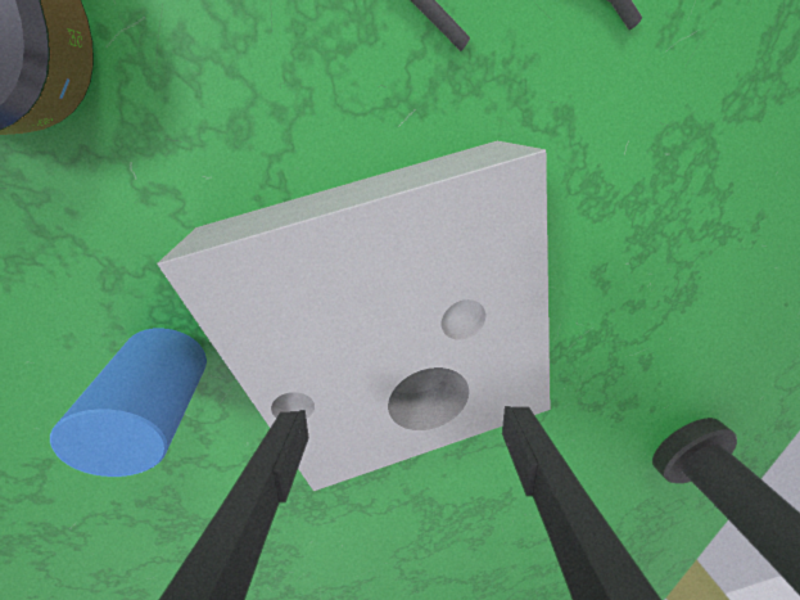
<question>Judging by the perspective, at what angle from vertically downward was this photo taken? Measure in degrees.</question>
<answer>30°.</answer>
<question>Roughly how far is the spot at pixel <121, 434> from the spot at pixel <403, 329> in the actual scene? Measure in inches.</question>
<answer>5 inches.</answer>
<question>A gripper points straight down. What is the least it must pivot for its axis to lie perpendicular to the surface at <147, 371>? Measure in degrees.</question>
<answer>90°.</answer>
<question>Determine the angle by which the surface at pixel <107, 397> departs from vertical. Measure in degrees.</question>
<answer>0°.</answer>
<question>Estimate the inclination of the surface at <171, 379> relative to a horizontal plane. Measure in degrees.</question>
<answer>90°.</answer>
